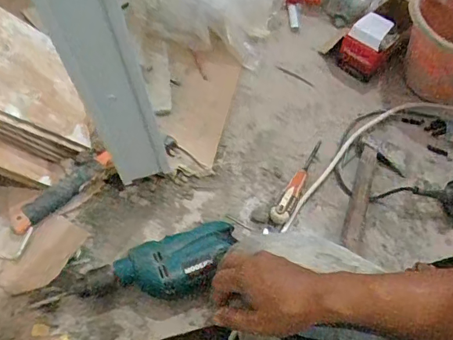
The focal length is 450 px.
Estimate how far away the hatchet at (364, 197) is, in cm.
75.9
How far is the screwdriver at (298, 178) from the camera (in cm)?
77.1
